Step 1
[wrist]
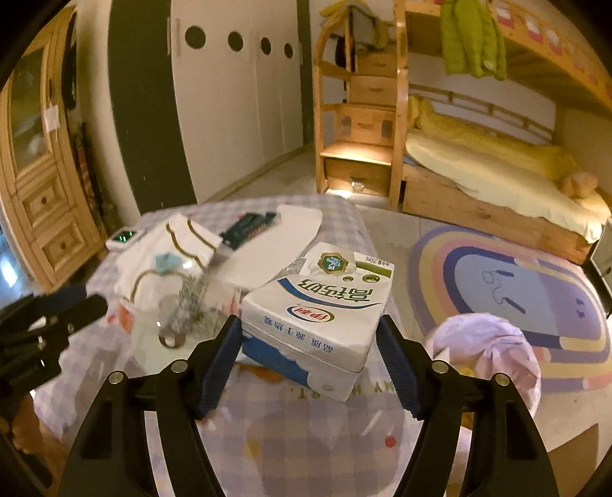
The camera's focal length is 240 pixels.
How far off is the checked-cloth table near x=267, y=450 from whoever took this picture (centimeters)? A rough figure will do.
12
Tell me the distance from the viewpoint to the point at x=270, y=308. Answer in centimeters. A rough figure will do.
10
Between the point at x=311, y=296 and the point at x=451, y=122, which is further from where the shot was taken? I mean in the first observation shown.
point at x=451, y=122
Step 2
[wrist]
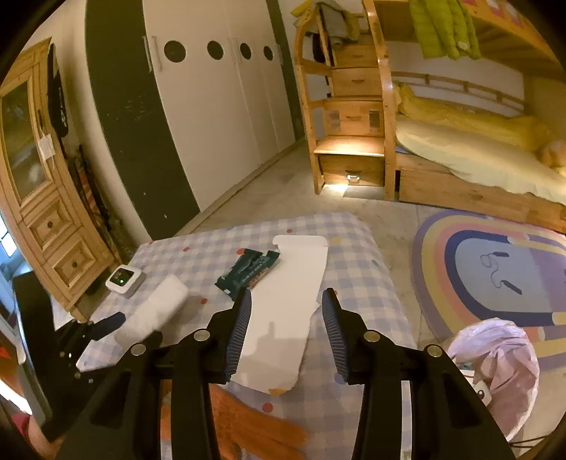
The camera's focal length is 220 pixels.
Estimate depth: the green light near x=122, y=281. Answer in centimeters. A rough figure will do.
29
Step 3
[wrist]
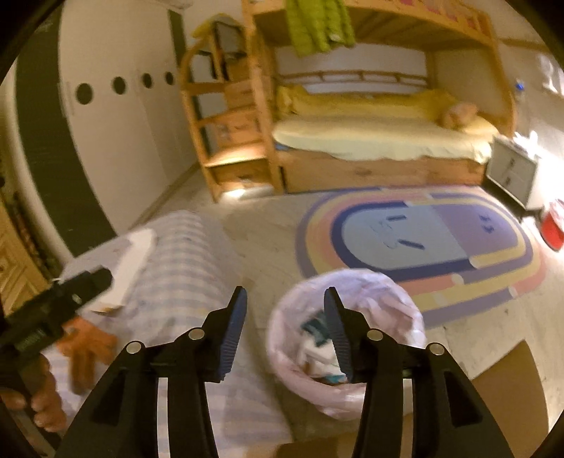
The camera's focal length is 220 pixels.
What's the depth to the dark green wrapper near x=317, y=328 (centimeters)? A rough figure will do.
44
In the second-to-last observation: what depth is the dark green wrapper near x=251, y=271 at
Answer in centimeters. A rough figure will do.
26
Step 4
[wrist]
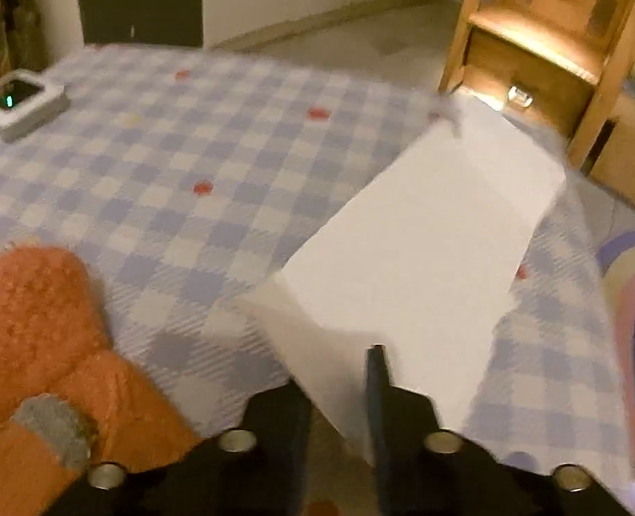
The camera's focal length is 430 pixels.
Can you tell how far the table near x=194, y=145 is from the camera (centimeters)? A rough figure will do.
23
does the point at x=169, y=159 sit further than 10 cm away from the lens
Yes.
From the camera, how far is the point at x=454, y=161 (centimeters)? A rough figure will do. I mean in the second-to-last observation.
102
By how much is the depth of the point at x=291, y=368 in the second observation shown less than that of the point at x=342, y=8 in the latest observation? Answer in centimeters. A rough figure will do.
136
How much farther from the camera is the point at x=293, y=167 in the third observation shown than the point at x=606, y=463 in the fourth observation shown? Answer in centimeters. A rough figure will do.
107
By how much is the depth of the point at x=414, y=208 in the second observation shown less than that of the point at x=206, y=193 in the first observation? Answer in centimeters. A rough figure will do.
29
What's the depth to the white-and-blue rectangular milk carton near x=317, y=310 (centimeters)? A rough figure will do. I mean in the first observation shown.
10
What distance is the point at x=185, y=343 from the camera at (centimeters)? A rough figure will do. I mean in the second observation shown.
7
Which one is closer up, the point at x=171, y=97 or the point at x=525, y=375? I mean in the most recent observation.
point at x=525, y=375
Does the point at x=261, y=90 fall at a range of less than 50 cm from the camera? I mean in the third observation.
No.
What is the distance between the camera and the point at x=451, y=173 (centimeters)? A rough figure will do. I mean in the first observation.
94
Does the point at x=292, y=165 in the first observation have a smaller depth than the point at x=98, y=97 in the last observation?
No.
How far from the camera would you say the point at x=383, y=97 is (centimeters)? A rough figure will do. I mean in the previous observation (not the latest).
188
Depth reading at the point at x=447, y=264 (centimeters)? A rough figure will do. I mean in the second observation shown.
70
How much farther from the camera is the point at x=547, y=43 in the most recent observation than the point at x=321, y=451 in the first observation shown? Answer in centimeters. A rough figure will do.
85
